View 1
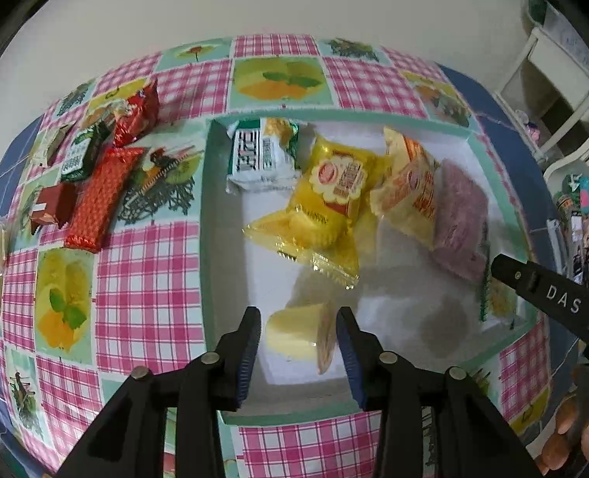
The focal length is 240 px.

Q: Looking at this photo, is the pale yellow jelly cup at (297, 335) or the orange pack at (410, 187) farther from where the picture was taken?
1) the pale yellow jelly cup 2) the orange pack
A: 2
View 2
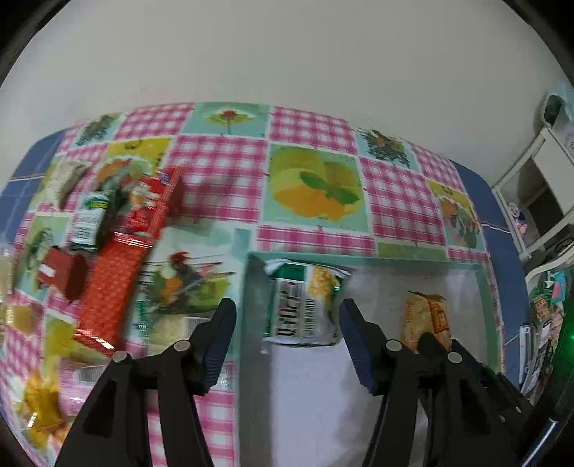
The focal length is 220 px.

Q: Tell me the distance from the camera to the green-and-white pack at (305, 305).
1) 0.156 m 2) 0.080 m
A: 1
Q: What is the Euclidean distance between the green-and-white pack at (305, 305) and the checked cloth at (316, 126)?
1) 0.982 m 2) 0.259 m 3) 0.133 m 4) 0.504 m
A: 2
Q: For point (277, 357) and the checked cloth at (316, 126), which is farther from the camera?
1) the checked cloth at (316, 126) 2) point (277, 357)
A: 1
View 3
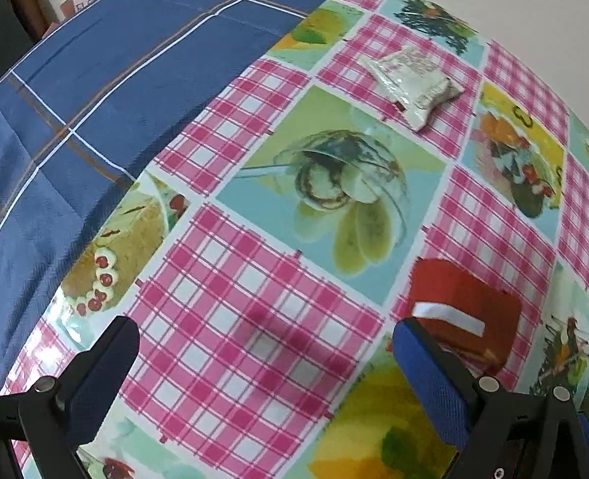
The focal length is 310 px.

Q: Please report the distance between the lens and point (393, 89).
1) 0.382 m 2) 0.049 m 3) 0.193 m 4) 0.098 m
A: 3
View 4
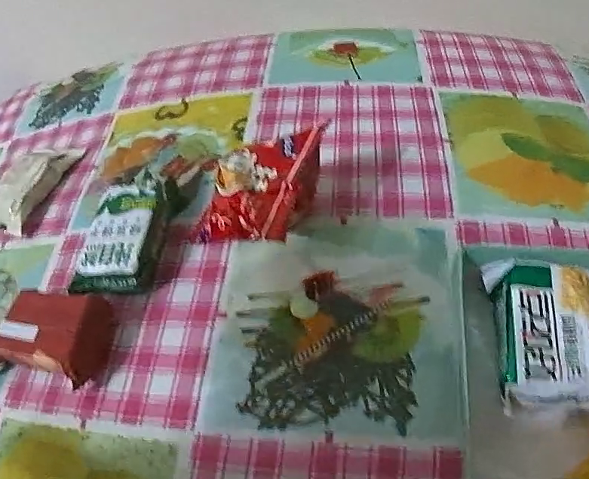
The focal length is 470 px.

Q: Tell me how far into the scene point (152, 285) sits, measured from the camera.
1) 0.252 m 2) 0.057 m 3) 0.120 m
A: 1
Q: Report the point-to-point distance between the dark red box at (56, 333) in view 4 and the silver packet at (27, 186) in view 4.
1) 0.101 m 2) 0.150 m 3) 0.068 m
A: 2
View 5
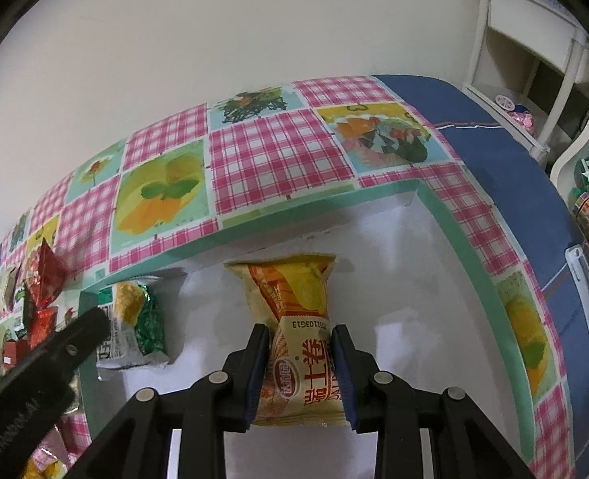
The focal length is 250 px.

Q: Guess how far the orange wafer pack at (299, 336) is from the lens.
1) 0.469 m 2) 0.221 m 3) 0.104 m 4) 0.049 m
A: 3
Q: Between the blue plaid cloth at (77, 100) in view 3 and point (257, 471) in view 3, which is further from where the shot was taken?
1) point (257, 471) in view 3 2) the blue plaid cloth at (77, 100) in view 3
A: 2
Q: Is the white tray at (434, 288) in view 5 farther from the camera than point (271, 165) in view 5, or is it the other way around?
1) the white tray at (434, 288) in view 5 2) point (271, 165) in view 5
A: 2
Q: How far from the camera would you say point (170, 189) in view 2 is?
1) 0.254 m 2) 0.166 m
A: 2
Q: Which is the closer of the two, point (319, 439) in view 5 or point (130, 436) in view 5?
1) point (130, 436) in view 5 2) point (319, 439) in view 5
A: 1
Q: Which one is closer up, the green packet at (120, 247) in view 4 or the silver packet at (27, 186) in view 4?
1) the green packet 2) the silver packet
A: 1
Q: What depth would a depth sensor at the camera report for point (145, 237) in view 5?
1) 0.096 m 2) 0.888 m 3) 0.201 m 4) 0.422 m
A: 3
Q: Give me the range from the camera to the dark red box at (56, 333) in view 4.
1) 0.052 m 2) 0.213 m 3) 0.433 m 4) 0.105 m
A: 2
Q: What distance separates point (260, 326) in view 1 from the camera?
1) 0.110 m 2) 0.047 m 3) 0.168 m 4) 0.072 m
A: 1
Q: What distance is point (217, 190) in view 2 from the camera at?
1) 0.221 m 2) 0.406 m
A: 1
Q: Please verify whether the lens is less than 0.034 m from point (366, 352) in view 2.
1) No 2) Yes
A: 1
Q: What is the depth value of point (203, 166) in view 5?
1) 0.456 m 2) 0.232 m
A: 2
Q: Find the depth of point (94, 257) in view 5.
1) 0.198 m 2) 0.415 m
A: 1
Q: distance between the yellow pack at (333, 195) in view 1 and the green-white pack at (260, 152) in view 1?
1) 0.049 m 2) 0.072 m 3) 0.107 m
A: 2
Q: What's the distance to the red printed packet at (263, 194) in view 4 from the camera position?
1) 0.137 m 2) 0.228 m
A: 2
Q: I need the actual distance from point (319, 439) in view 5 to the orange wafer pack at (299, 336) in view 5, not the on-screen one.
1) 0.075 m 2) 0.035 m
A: 1
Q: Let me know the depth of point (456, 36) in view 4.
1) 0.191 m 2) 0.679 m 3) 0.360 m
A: 3
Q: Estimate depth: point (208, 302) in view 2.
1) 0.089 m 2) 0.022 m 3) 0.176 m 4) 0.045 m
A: 3
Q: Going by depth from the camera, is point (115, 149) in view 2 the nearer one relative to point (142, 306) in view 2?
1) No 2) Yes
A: 1
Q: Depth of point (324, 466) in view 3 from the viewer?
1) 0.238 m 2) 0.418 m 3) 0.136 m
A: 3
